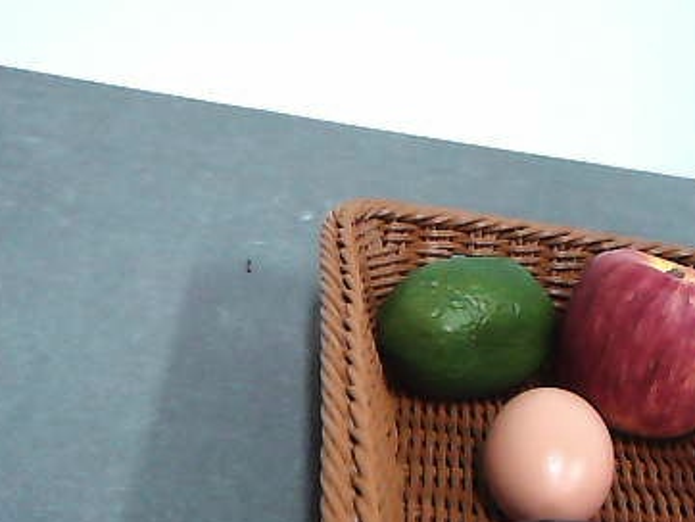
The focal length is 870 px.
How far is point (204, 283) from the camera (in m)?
0.44
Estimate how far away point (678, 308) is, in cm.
32.6
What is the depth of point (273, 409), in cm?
36.0
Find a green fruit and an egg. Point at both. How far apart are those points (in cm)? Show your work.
Green fruit: pixel (467, 323), depth: about 33.4 cm
Egg: pixel (548, 465), depth: about 28.1 cm
Gap in the image plane: about 5.2 cm
Depth gap = 33.4 - 28.1 = 5.3 cm
Total distance = sqrt(gap in the image plane^2 + depth gap^2) = sqrt(5.2^2 + 5.3^2) = 7.4 cm
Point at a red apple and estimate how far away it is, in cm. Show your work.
Location: (653, 342)
Edges: (629, 430), (676, 264)
Apparent span = sqrt((676 - 629)^2 + (430 - 264)^2) = 173 px
Actual span: about 6.7 cm
Depth = focal length * actual span / apparent span = 870 * 6.7 / 173 = 33.7 cm
